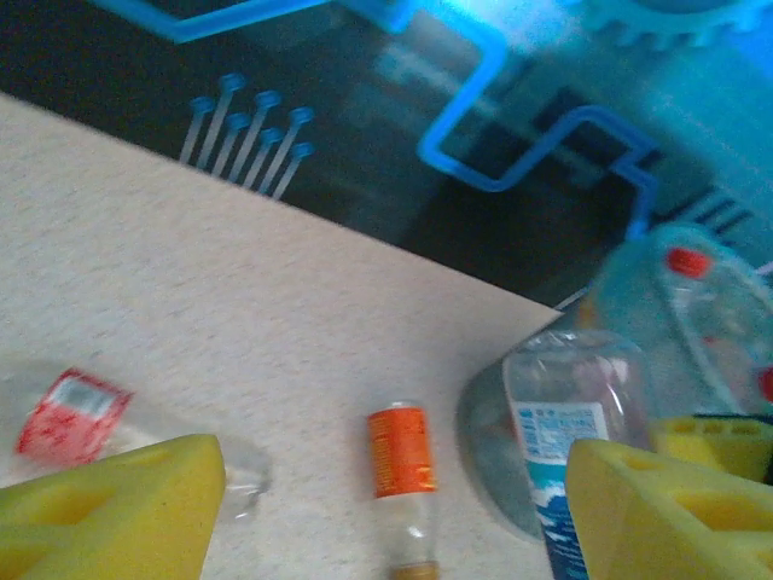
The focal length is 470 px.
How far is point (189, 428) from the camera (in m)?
0.349
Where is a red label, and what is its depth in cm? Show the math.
Position in the image: (76, 416)
Endpoints: (40, 402), (105, 440)
Apparent size = √((105 - 40)² + (440 - 402)²) = 75 px
Physical size ≈ 4.6 cm
Distance from the camera = focal length × physical size / apparent size = 470 × 4.6 / 75 = 28.8 cm
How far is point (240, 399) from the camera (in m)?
0.426
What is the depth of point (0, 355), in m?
0.346
